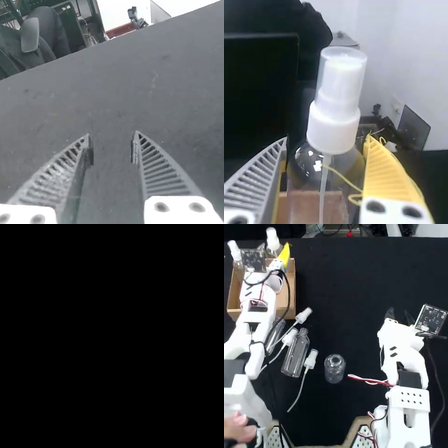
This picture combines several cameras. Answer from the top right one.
the surface at (396, 197) depth (from camera)	0.085 meters
the surface at (232, 63) distance from viewpoint	0.405 meters
measured distance the surface at (236, 150) to the surface at (232, 63)	0.204 meters
camera proximity the surface at (369, 46) vs the surface at (442, 43)	the surface at (442, 43)
depth reading for the surface at (236, 150)	0.483 meters
